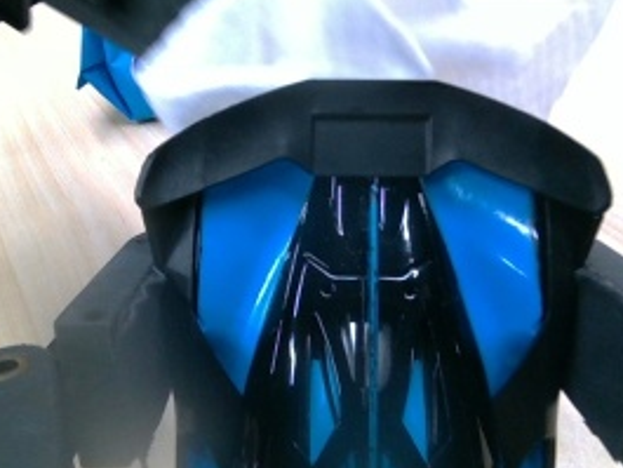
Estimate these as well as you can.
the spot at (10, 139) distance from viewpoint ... 12.8 inches
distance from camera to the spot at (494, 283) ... 2.9 inches
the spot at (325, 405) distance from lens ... 3.1 inches
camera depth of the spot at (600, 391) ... 2.9 inches
